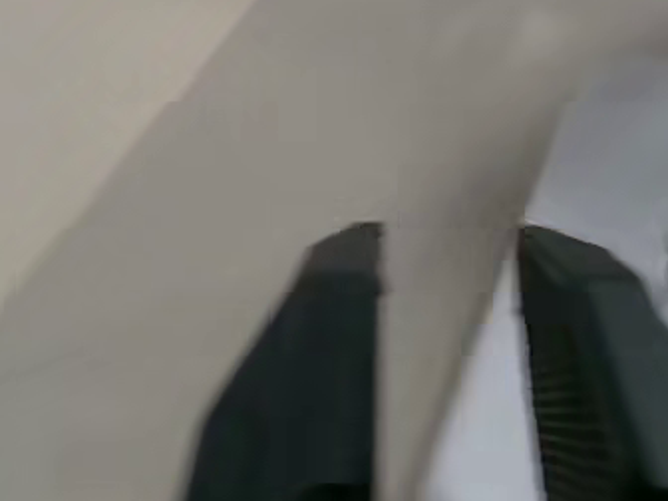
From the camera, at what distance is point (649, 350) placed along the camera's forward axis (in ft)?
0.22

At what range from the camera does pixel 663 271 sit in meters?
0.18

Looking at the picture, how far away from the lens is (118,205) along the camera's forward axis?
1.193 ft

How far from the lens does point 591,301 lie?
0.07 metres
